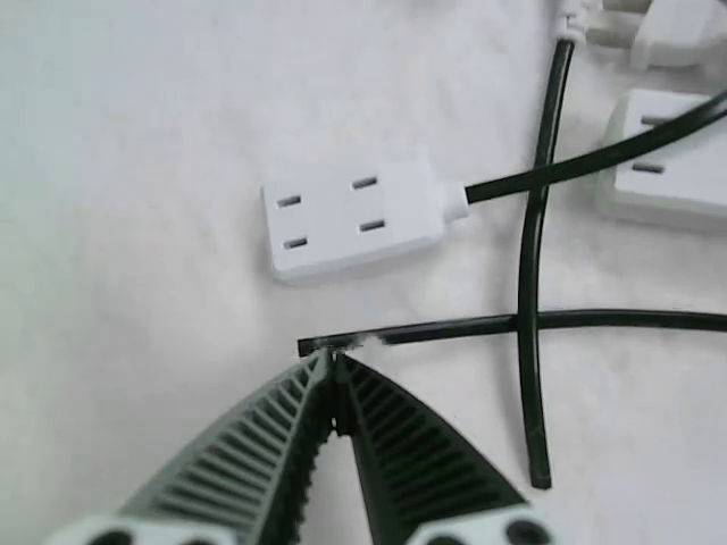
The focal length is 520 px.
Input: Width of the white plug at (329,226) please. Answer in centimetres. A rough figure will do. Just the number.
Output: 2
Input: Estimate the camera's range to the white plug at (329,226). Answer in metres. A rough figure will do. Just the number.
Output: 0.14
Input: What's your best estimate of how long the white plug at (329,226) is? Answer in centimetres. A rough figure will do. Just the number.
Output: 5
